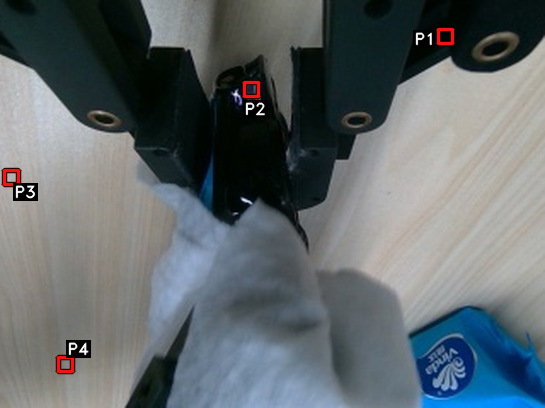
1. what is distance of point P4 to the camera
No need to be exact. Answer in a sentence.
It's 9 inches away.
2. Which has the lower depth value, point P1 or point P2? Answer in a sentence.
Point P1 is closest.
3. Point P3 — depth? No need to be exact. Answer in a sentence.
Its depth is about 5 inches.
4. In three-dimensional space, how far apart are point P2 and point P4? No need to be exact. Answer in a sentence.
The distance is about 8 inches.
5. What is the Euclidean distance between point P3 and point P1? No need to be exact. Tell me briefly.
About 6 inches, straight-line.
